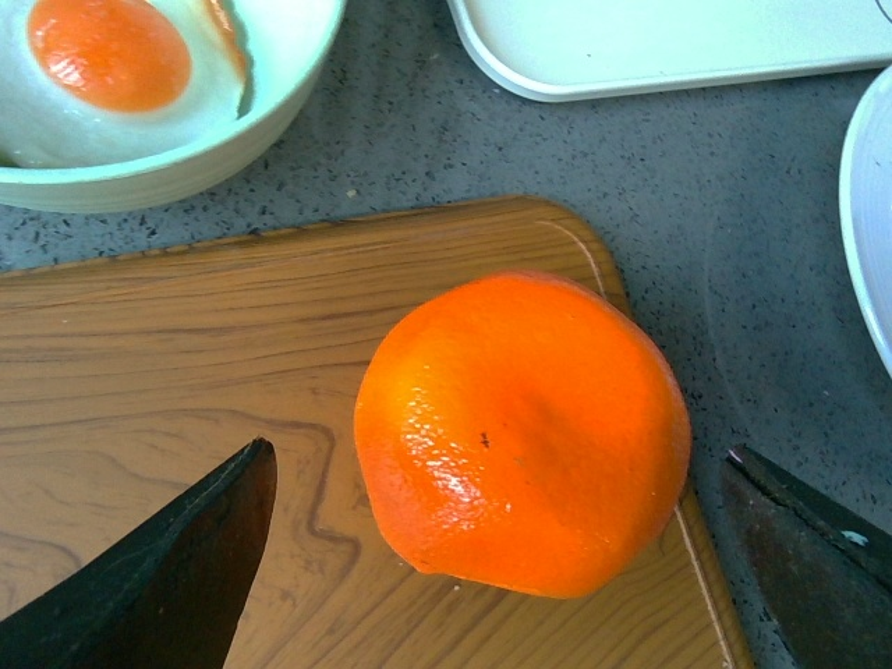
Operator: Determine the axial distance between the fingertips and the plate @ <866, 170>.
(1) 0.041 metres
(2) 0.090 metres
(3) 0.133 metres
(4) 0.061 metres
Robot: 3
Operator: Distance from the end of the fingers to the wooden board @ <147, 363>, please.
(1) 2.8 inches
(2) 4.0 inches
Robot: 2
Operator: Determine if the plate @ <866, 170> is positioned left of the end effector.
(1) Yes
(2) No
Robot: 2
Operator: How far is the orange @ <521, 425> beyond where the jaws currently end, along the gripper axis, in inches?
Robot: 0.2 inches
